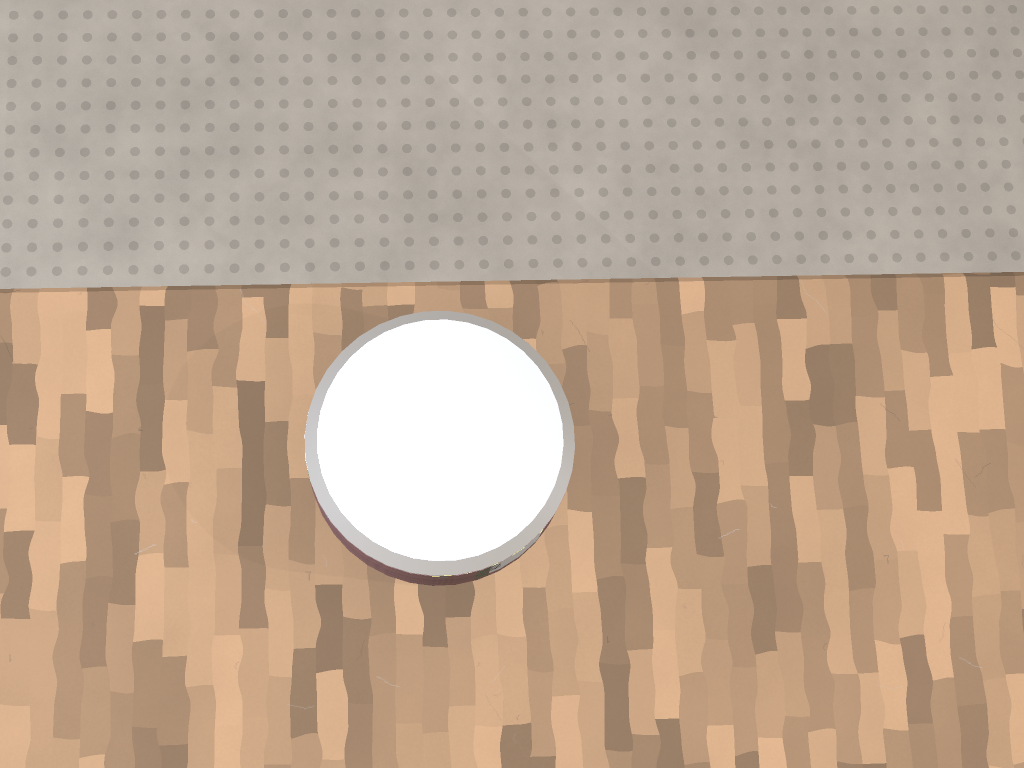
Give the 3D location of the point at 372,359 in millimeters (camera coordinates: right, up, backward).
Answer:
(-44, 8, -547)

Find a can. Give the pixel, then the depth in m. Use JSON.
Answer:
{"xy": [439, 447], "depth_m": 0.542}

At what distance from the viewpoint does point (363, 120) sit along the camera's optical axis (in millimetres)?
1475

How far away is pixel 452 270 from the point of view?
1.450 meters

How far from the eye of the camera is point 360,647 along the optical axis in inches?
22.09

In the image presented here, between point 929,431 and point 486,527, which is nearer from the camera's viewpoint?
point 486,527

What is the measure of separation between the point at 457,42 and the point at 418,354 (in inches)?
39.00

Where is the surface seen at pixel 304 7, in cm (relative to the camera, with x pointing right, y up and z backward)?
(-17.8, 32.4, -149.5)

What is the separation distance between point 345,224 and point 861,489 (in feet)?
3.026

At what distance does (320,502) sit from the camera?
539mm

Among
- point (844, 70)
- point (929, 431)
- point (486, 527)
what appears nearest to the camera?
point (486, 527)

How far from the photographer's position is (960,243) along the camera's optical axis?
1.484m

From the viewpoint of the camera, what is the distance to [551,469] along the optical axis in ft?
1.780

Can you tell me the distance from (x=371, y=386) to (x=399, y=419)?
0.014 m

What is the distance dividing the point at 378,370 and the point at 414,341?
0.048 feet

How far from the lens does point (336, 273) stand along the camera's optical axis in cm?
144.3

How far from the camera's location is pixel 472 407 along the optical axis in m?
0.545

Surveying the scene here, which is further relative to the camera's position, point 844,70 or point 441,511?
point 844,70
